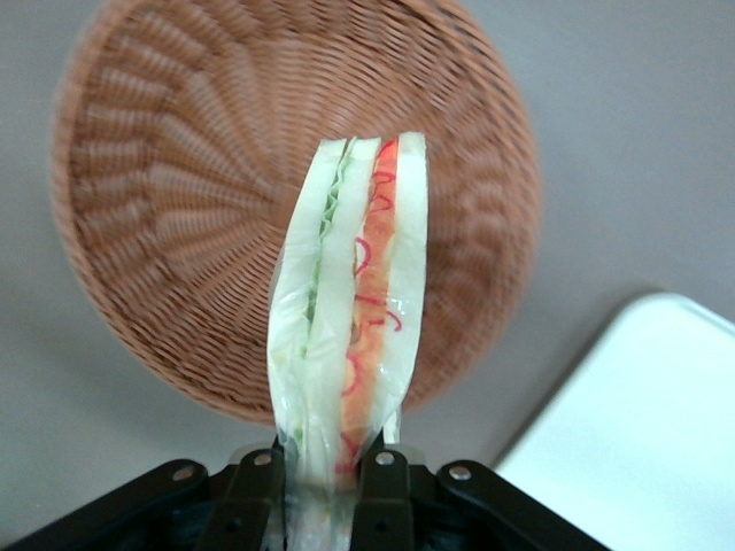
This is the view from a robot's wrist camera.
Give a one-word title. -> Sandwich
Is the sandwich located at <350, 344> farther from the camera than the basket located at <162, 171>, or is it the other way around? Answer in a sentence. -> The basket is farther.
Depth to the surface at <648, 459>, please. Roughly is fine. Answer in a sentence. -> It's roughly 35 centimetres from the lens.
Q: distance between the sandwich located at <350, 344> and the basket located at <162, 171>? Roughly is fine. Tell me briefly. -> Straight line: 24 centimetres.
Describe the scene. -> A black gripper holds a sandwich in clear wrapping above a round brown wicker basket. The basket sits on a plain grey surface. A white object with a rounded corner is partly visible at the lower right.
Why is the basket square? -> The basket is actually round.
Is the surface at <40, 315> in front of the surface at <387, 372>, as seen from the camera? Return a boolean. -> False
